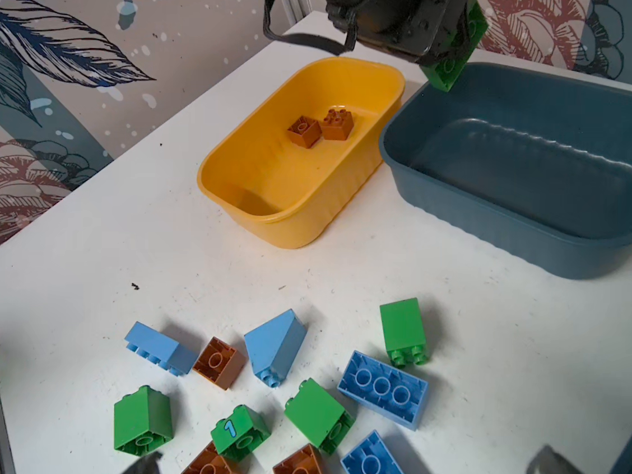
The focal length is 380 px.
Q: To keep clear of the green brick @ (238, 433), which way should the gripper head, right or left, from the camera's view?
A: right
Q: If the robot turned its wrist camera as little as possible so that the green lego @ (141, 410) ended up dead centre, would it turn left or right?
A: left
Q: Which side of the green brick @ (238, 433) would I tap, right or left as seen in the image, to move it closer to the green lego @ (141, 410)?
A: right
